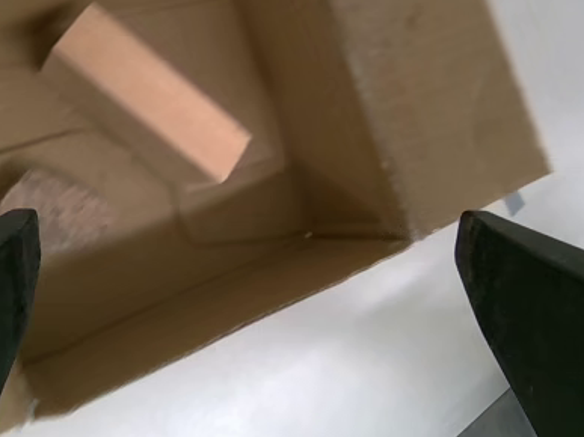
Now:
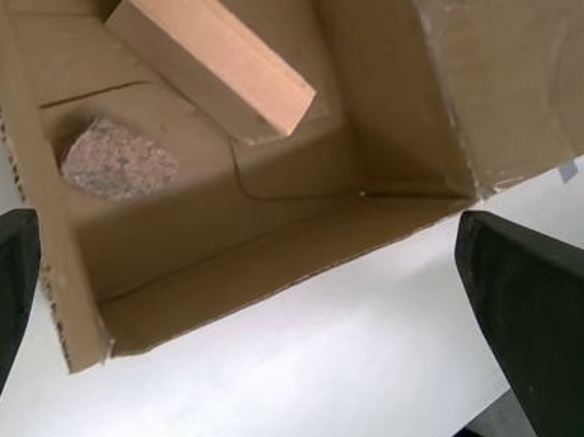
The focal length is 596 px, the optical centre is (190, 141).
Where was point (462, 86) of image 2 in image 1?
[392, 128]
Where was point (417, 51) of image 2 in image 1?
[348, 95]
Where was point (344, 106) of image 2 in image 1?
[286, 148]
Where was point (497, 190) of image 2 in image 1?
[432, 230]
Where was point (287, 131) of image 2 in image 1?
[222, 177]
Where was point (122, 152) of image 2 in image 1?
[56, 203]
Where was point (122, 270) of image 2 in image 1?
[60, 324]
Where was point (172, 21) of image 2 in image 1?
[102, 71]
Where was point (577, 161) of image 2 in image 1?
[521, 194]
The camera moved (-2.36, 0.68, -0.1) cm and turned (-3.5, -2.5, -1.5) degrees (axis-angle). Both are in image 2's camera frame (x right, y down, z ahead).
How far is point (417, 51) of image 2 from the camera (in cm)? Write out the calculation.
In image 1: (348, 95)
Lens distortion: small
Without the rotation = (348, 95) rotated by (3.5, 2.5, 1.5) degrees = (379, 62)
Parallax in x = 379 − 417 = -38 px
Pixels from centre = 379 − 190 = 189 px
Depth = (focal length × move right − pixels from centre × move ahead) ÷ parallax = (596 × (-2.36) − 189 × (-0.1)) ÷ (-38) = (-1406.56 − (-18.9)) ÷ (-38) = -1387.66 ÷ (-38) = 36.5 cm
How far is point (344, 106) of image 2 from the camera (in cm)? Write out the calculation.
In image 1: (286, 148)
Lens distortion: small
Without the rotation = (286, 148) rotated by (3.5, 2.5, 1.5) degrees = (313, 114)
Parallax in x = 313 − 344 = -31 px
Pixels from centre = 313 − 190 = 123 px
Depth = (focal length × move right − pixels from centre × move ahead) ÷ parallax = (596 × (-2.36) − 123 × (-0.1)) ÷ (-31) = (-1406.56 − (-12.3)) ÷ (-31) = -1394.26 ÷ (-31) = 45.0 cm
